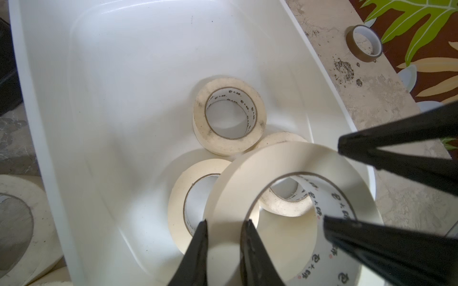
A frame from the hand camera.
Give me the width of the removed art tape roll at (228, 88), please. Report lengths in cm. About 11.2 centimetres.
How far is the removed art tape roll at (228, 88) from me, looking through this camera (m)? About 0.253 metres.
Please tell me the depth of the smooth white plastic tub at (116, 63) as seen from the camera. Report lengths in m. About 0.259 metres.
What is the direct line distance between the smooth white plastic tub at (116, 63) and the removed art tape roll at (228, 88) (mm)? About 184 millimetres.
